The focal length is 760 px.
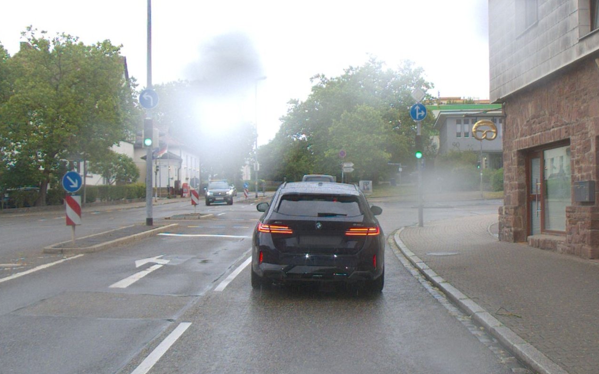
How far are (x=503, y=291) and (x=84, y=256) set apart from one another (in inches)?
343

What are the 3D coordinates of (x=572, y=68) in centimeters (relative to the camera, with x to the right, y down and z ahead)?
(509, -211, 1400)

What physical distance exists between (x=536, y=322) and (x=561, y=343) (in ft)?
3.79

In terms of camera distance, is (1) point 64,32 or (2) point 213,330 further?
(1) point 64,32

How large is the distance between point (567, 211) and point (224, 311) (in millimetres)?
7612

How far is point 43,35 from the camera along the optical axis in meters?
47.9

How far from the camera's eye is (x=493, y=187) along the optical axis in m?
71.3

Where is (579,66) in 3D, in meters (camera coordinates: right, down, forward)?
(5.08, -2.08, 13.59)

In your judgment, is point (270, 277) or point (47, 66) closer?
point (270, 277)

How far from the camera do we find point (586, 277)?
1117 centimetres

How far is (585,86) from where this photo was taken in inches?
529

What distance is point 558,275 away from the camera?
443 inches

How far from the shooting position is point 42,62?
51.5 m

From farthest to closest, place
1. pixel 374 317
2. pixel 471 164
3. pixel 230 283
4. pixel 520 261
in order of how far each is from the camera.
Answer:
pixel 471 164 → pixel 520 261 → pixel 230 283 → pixel 374 317

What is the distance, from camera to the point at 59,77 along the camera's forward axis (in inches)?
2124

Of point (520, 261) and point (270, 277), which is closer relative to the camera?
point (270, 277)

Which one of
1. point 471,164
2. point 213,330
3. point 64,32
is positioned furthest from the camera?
point 471,164

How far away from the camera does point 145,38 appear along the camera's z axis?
77.0 ft

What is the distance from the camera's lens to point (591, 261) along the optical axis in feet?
41.3

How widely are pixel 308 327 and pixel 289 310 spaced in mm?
982

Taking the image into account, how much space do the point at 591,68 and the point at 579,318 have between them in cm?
635

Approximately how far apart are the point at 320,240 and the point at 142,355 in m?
3.59

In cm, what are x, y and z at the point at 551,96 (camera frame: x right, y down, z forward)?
(505, -173, 1505)
